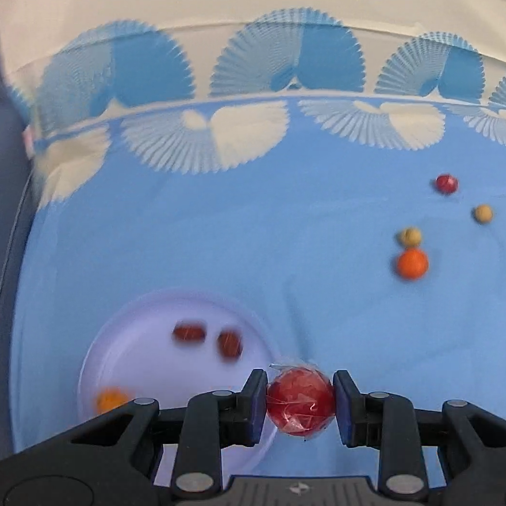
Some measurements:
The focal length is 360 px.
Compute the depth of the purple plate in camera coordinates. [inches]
About 13.1 in.
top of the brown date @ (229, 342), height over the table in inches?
About 0.9 in.
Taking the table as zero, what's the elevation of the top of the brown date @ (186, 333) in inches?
About 0.8 in.
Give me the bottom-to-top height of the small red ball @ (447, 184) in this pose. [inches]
About 0.9 in.
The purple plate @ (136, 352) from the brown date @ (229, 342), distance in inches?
About 3.9 in.
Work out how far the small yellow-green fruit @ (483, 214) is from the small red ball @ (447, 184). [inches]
About 2.7 in.
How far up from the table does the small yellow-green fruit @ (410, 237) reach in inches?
About 0.7 in.
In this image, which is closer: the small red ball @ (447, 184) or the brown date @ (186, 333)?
The brown date.
